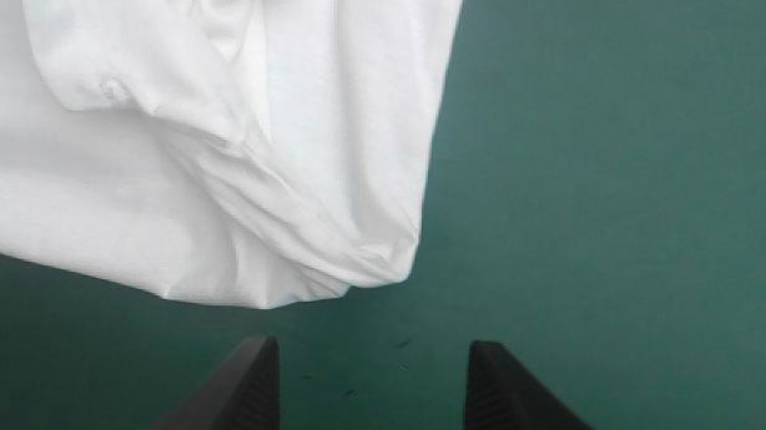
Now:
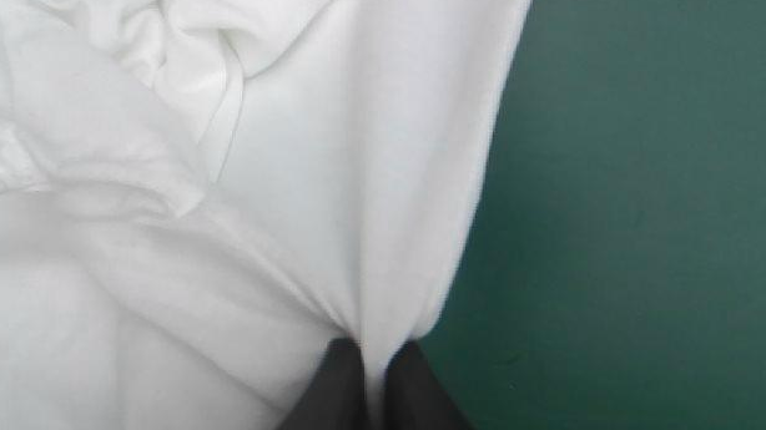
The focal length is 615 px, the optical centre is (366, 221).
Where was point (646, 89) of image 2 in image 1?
[516, 113]
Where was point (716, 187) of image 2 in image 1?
[568, 198]
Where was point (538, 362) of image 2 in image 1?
[423, 348]
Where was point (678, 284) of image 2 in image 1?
[537, 279]
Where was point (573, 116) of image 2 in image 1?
[457, 132]
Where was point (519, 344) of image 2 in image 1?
[407, 332]
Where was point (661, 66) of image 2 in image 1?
[528, 95]
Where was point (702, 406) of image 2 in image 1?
[555, 384]
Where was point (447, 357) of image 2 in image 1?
[343, 345]
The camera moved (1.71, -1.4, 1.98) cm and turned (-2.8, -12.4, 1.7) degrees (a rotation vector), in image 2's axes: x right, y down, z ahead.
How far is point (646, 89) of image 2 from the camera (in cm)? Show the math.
Match in image 1: (516, 113)
Lens distortion: small
With the camera's turn undone = (516, 113) rotated by (2.8, 12.4, -1.7) degrees = (666, 64)
Disparity in y = 64 - 89 = -25 px
Pixels from centre = 64 - 221 = -157 px
Depth = (focal length × move down - pixels from centre × move ahead) / disparity = (615 × (-1.4) - (-157) × 1.98) / (-25) = (-861 - (-310.86)) / (-25) = -550.14 / (-25) = 22.0 cm
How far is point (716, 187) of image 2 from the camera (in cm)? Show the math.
Match in image 1: (568, 198)
Lens distortion: small
With the camera's turn undone = (568, 198) rotated by (2.8, 12.4, -1.7) degrees = (729, 155)
Disparity in y = 155 - 187 = -32 px
Pixels from centre = 155 - 221 = -66 px
Depth = (focal length × move down - pixels from centre × move ahead) / disparity = (615 × (-1.4) - (-66) × 1.98) / (-32) = (-861 - (-130.68)) / (-32) = -730.32 / (-32) = 22.8 cm
